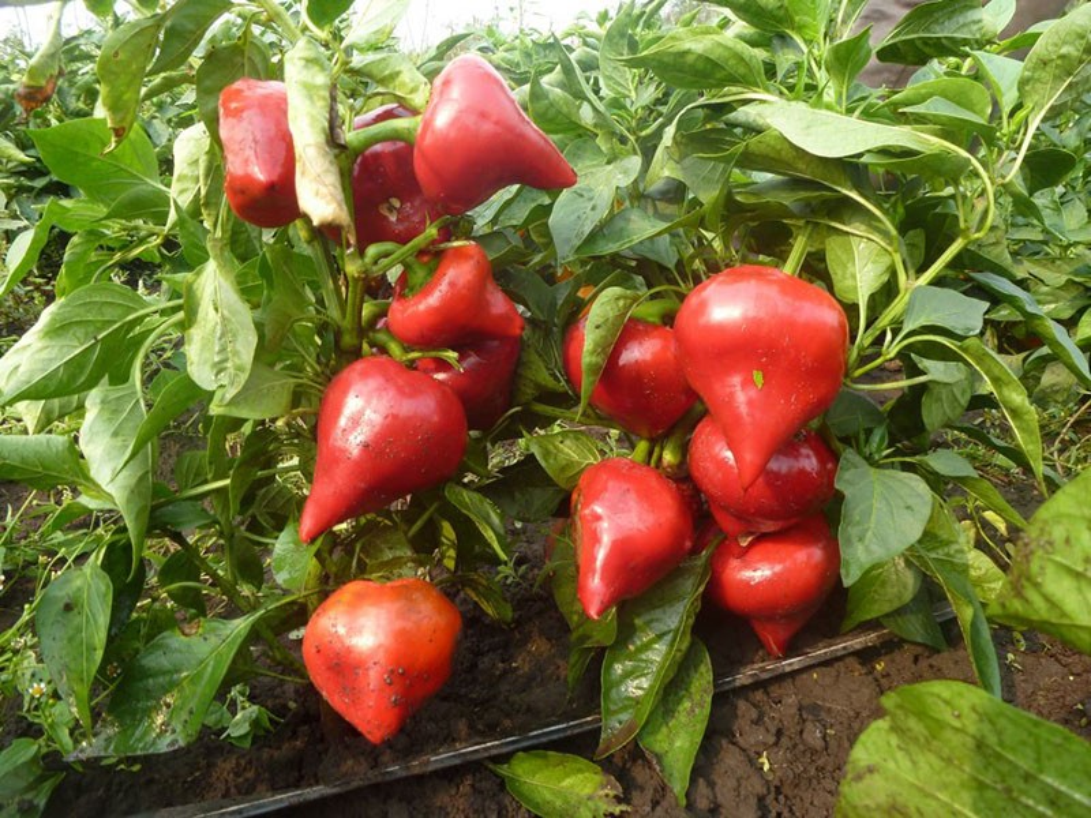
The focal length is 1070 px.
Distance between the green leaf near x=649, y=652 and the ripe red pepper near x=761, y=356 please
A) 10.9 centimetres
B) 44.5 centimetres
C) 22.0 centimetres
C
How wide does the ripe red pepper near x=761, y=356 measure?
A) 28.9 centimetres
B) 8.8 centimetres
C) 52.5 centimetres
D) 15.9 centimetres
B
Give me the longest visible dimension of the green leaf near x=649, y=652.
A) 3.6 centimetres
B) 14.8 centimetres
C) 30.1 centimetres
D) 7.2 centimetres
B
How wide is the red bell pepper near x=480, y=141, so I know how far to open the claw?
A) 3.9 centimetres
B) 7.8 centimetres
B
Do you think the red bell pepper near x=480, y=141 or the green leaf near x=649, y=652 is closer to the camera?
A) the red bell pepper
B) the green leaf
A
